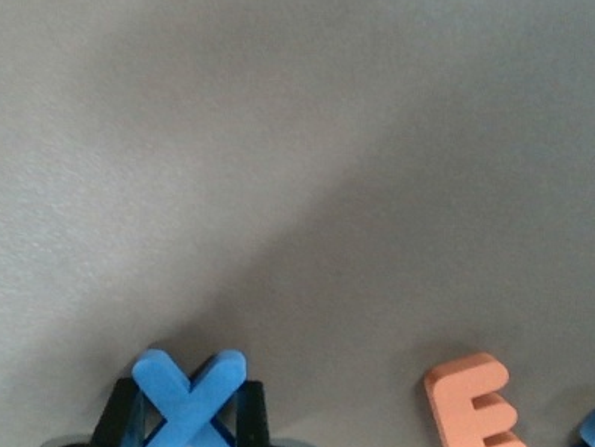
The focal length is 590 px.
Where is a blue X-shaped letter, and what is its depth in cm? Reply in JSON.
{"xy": [188, 406], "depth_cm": 15.2}
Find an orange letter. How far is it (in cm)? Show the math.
Pixel: (473, 416)
Opposite edges: (438, 428), (512, 407)
Size in the image = sqrt((512 - 438)**2 + (428 - 407)**2) = 77 px
Physical size ~ 2.1 cm
Distance = focal length * physical size / size in the image = 590 * 2.1 / 77 = 16.1 cm
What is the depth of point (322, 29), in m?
0.15
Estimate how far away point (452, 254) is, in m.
0.16
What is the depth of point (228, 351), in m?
0.16
